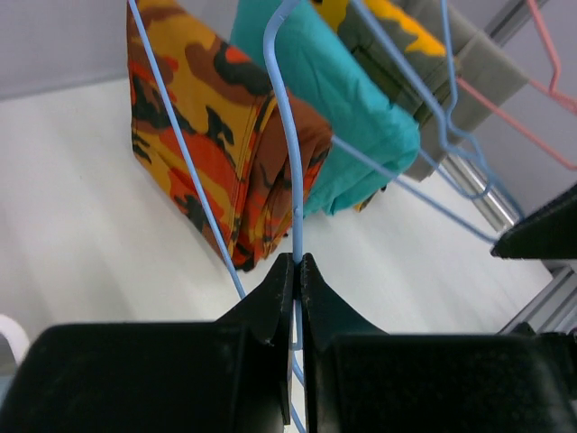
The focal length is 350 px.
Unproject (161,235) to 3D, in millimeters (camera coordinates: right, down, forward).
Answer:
(-192, 27, 514)

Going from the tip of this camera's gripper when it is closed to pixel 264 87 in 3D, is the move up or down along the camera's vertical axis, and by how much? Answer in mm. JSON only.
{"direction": "up", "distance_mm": 125}

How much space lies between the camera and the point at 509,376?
0.030 metres

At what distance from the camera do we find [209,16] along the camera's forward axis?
0.623 metres

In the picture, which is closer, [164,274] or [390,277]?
[164,274]

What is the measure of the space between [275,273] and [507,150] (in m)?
0.794

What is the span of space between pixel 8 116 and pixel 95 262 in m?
0.263

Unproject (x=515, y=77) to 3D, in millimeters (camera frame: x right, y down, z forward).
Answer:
(264, -166, 414)

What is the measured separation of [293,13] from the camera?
0.368m

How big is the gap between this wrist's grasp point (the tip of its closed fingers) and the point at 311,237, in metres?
0.443

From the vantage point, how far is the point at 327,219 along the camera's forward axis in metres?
0.615

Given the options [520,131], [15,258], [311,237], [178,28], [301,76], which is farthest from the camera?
[520,131]

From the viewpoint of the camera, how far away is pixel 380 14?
406mm

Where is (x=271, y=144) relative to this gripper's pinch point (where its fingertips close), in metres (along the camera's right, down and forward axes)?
(-0.019, -0.081, 0.151)

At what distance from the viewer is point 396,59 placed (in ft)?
1.292

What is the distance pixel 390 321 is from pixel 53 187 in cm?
54.7

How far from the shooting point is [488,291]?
0.660 meters

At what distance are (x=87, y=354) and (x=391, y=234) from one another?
2.116 ft

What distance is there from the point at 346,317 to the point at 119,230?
49.0 centimetres

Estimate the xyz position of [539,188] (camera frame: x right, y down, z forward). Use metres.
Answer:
(0.514, -0.060, 0.727)

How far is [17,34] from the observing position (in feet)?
1.558

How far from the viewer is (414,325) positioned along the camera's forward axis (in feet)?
1.912

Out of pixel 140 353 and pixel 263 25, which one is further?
pixel 263 25

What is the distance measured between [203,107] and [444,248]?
20.88 inches

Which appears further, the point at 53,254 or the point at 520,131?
the point at 520,131

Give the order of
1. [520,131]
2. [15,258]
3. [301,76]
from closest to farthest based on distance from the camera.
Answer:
[301,76], [15,258], [520,131]

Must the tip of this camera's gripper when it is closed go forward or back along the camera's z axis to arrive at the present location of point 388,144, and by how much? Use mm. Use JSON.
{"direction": "forward", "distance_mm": 196}
